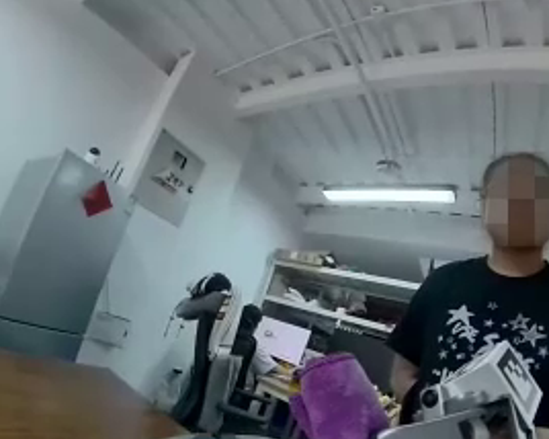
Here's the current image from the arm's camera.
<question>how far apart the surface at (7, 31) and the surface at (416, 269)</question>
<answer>460.6 centimetres</answer>
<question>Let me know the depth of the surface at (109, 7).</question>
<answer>192.7 centimetres</answer>
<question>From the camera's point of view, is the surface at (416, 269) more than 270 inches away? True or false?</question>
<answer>False</answer>
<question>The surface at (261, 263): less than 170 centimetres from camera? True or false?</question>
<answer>False</answer>
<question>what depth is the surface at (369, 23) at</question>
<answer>178.6 centimetres</answer>
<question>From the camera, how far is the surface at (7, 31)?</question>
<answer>137.2 centimetres</answer>
